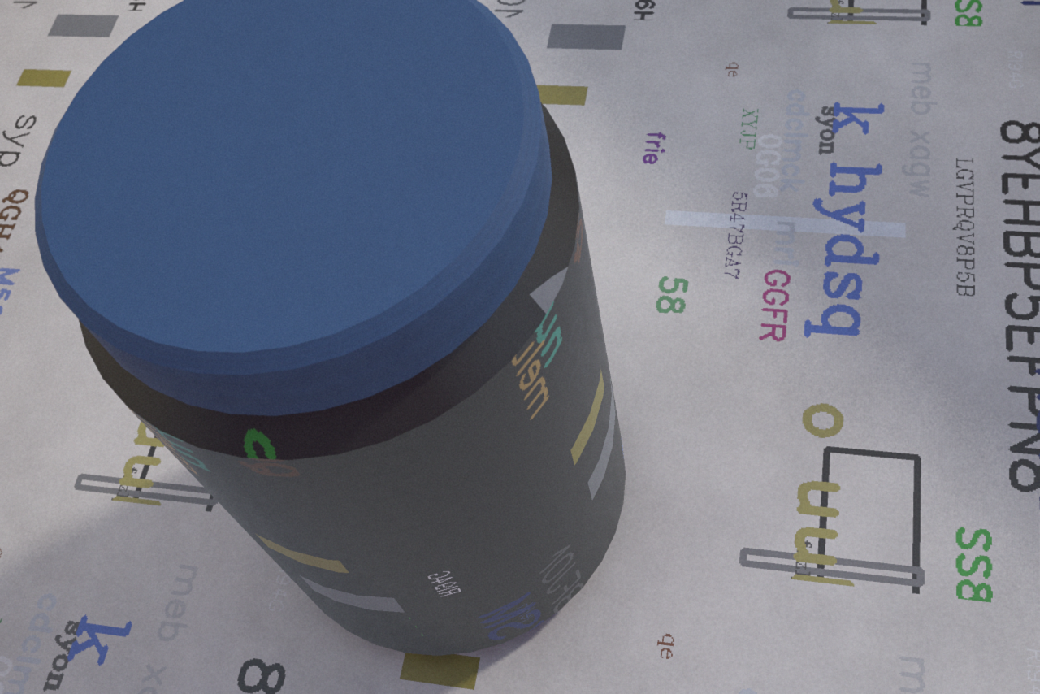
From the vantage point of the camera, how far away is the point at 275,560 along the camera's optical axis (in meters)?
0.21

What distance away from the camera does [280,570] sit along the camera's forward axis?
0.847 ft

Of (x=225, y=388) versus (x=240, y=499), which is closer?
(x=225, y=388)

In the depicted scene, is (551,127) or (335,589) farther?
(335,589)

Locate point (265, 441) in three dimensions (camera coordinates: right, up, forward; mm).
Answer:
(-34, -12, 156)

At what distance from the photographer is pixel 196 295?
5.78 inches

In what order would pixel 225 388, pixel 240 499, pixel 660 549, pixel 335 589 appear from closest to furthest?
1. pixel 225 388
2. pixel 240 499
3. pixel 335 589
4. pixel 660 549

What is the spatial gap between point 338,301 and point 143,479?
151 millimetres

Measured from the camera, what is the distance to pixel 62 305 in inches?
11.96

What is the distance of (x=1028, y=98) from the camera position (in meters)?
0.29

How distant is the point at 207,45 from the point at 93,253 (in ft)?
0.12

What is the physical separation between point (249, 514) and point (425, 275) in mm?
61

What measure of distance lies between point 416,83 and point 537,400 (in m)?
0.05

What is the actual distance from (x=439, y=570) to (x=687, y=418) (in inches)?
3.35

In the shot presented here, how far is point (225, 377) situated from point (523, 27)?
0.21 meters

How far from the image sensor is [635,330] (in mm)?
275

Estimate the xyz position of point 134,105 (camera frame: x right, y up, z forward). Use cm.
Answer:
(-5.4, 3.4, 16.5)

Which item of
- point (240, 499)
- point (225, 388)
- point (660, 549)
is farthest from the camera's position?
point (660, 549)

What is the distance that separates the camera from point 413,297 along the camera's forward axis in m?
0.14

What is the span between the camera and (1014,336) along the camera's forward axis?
26.0 centimetres

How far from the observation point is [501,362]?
0.519ft

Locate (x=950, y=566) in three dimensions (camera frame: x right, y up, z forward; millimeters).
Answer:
(86, -44, 237)
